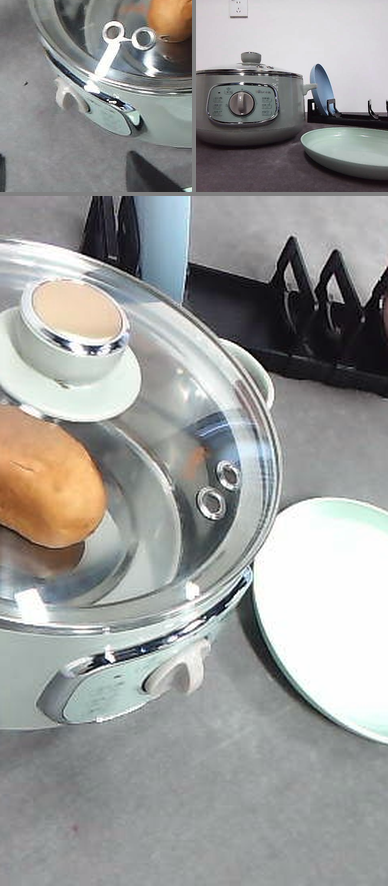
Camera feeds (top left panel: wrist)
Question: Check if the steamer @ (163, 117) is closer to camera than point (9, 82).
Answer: Yes

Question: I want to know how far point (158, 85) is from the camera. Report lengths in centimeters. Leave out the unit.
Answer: 27.0

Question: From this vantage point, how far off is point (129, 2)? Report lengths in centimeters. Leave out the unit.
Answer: 42.9

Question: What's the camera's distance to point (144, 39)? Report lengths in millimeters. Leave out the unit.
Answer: 268

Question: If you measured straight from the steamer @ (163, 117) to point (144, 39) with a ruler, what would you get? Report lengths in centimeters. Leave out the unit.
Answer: 6.3

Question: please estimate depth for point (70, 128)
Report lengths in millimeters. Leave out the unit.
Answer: 422

